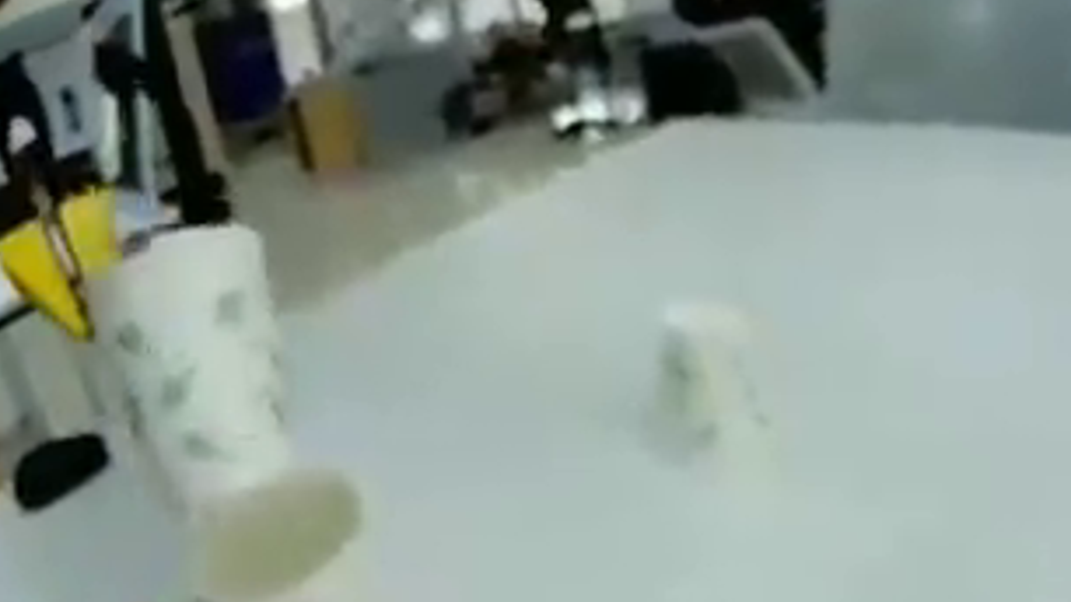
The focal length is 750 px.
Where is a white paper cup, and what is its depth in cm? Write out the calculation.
Position in the image: (708, 414)
Edge pixels: (714, 306), (714, 460)
Size in pixels = 460 − 306 = 154 px
Actual size ≈ 8.4 cm
Distance = focal length × actual size ÷ size in pixels = 750 × 8.4 ÷ 154 = 40.9 cm
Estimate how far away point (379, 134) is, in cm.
518.1
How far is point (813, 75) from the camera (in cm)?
209.3
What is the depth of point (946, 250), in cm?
59.7
